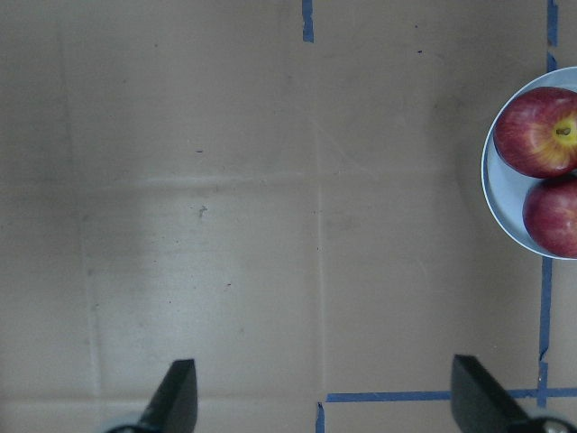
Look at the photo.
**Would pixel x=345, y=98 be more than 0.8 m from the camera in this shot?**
No

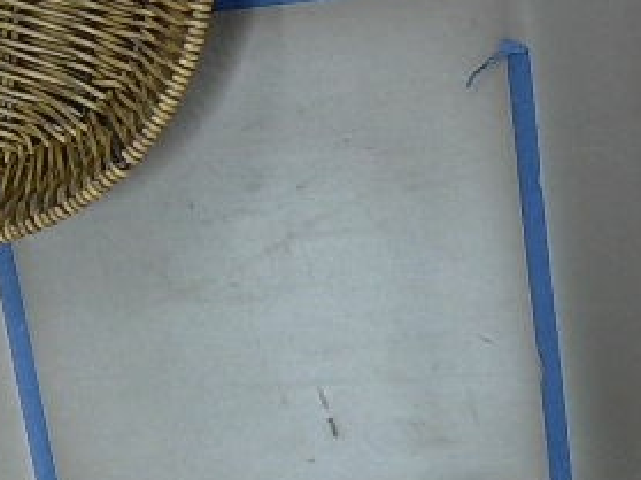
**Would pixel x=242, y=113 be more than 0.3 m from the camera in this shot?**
Yes

